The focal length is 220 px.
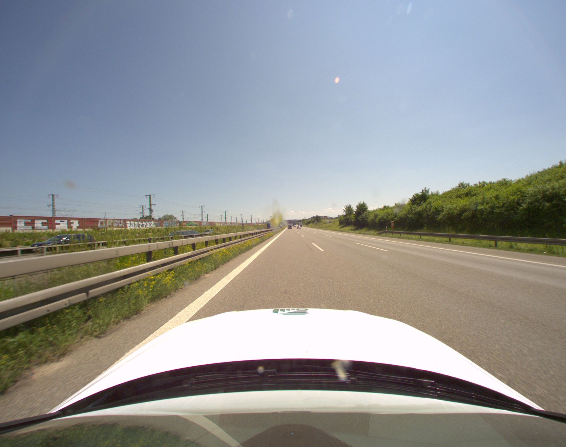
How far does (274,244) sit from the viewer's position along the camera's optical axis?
18.6 m

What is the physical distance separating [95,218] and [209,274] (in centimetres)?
5016

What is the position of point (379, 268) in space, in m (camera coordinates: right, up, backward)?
(3.35, -1.54, -7.57)

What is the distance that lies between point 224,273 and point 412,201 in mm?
42721

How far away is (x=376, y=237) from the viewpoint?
26.4 meters

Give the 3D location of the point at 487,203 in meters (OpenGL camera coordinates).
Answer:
(21.14, 2.03, -22.40)

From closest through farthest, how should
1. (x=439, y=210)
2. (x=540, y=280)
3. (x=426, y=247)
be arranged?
(x=540, y=280), (x=426, y=247), (x=439, y=210)

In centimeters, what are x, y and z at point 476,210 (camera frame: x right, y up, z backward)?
(2160, 139, -2419)

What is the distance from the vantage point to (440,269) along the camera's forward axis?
7192mm

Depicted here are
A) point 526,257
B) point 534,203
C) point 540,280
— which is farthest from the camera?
point 534,203

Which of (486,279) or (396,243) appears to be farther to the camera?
(396,243)

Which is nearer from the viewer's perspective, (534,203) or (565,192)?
(565,192)

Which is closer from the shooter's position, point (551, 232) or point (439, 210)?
point (551, 232)

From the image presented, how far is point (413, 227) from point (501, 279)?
3721 centimetres

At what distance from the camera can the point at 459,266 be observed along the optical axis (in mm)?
7700

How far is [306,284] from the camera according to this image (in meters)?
5.69

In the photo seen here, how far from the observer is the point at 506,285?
206 inches

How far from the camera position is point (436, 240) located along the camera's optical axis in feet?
61.3

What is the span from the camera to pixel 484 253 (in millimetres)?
10815

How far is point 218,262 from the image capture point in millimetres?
8254

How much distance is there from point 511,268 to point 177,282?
10324mm

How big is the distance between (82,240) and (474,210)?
3530cm

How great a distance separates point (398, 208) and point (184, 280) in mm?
45949
